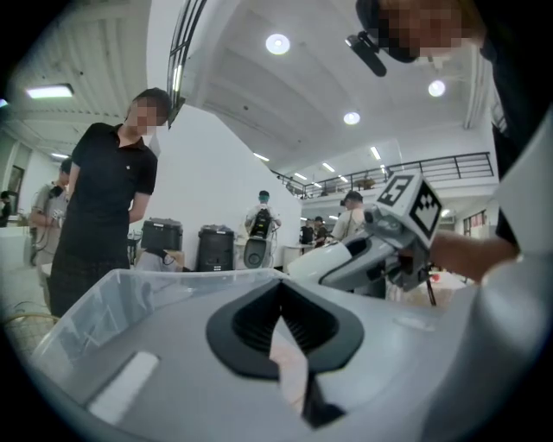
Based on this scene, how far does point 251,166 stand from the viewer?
324.2cm

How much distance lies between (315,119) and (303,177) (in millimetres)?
4853

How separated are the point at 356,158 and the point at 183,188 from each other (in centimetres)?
869.1

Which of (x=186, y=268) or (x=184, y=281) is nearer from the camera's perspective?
(x=184, y=281)

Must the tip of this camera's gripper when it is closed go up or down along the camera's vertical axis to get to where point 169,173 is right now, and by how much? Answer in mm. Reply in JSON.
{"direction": "up", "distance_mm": 870}

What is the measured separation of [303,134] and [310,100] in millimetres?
1965

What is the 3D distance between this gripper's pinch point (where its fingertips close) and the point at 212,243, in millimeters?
2100

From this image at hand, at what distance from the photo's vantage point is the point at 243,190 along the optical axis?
10.101ft

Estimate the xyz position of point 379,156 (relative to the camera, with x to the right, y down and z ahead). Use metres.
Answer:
(5.966, -3.493, 6.085)

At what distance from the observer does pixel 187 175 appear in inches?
88.00

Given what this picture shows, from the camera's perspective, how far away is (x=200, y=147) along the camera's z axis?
239.1 centimetres

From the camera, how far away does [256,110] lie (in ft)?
16.730

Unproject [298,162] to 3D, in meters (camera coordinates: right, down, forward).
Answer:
(1.445, -3.714, 8.587)

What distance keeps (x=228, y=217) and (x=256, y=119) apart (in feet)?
18.402

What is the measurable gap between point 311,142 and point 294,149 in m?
1.209

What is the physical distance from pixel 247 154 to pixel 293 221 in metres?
2.410

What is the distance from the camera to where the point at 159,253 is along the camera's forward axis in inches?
42.21

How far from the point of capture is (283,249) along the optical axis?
3.713 m

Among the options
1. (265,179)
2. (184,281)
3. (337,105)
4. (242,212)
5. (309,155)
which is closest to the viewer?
(184,281)

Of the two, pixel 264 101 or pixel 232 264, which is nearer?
pixel 232 264

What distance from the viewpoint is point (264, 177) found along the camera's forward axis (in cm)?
353.8

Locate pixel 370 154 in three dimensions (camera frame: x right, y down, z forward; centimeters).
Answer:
(540.9, -359.3, 627.3)

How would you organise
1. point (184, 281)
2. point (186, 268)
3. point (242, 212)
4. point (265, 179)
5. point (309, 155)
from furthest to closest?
point (309, 155), point (265, 179), point (242, 212), point (186, 268), point (184, 281)

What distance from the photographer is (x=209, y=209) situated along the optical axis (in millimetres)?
2525

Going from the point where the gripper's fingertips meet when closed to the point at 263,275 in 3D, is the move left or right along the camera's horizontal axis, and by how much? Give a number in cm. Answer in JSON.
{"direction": "left", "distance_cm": 7.1}

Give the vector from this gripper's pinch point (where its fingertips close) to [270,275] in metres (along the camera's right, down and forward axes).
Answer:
(-0.043, 0.226, 0.466)

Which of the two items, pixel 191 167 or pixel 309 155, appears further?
pixel 309 155
